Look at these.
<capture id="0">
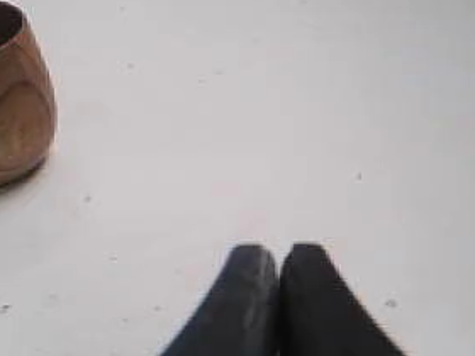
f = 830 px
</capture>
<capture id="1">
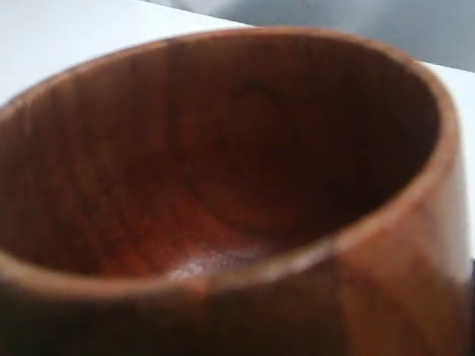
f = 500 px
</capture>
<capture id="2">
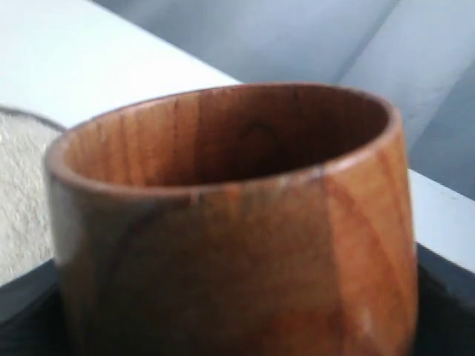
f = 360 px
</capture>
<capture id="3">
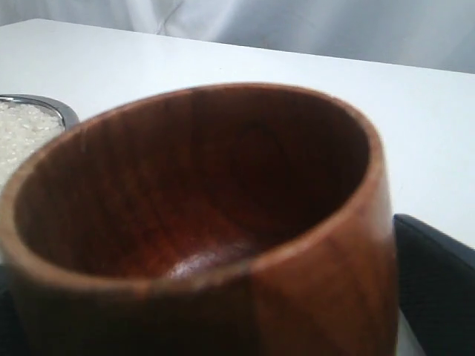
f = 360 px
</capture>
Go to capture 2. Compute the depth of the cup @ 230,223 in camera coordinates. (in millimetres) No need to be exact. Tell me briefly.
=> 56 millimeters, roughly.
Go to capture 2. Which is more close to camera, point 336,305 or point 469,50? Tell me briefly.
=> Going with point 336,305.
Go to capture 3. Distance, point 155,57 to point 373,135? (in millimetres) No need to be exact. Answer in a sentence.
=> They're about 405 millimeters apart.
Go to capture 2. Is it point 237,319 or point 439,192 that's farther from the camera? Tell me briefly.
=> Point 439,192.
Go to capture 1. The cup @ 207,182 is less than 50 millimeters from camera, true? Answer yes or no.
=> No
